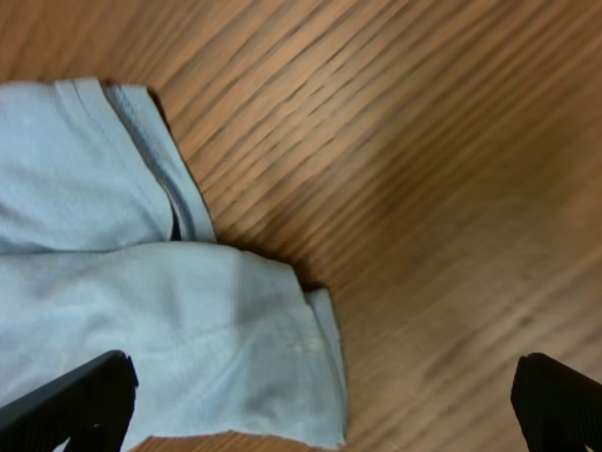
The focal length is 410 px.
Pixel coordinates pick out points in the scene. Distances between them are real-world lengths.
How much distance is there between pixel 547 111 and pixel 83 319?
0.214 meters

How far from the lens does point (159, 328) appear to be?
18.4 cm

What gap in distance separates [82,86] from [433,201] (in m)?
0.151

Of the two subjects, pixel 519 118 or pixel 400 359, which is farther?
pixel 400 359

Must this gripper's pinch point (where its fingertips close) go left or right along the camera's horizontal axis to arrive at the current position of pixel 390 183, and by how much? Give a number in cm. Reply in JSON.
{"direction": "right", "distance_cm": 3.0}

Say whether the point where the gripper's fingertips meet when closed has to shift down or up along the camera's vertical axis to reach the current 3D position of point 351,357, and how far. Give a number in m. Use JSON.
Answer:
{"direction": "down", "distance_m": 0.024}

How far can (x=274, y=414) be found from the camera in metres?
0.190

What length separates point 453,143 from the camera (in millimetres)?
151

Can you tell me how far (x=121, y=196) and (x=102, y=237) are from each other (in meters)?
0.022

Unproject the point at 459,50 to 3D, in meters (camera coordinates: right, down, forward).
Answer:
(0.058, -0.063, 0.143)

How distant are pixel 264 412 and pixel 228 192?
0.338 ft

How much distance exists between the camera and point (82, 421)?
0.078 m

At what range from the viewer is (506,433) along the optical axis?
17.4 centimetres

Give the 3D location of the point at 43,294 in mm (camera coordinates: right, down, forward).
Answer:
(-118, 31, 193)

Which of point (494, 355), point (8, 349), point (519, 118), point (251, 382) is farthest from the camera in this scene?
point (8, 349)

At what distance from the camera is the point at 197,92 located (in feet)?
0.540

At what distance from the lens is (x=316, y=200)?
16.6 centimetres

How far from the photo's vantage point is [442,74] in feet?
0.480

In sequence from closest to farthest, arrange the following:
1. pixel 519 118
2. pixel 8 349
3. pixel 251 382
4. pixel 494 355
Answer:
1. pixel 519 118
2. pixel 494 355
3. pixel 251 382
4. pixel 8 349

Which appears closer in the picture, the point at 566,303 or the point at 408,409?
the point at 566,303

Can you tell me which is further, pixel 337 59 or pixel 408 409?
pixel 408 409

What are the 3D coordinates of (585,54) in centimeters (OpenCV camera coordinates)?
(10.0, -6.0, 13.6)

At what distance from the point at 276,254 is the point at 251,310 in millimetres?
27

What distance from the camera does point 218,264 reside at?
6.85 inches

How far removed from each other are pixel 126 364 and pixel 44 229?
12.8cm

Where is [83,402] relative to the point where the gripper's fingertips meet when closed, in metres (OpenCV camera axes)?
(-0.046, -0.002, -0.017)

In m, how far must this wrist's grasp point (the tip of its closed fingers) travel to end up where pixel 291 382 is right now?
0.099
